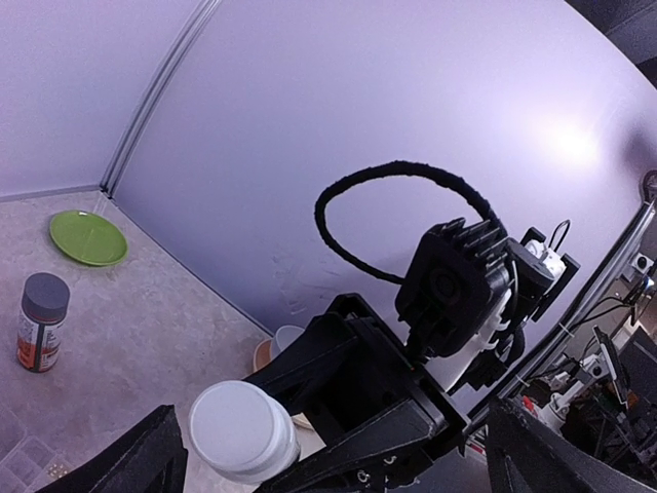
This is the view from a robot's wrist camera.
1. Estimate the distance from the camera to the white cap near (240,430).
~93 millimeters.
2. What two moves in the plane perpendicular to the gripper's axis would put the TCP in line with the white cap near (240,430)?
Left 27 millimeters / down 1 millimeter.
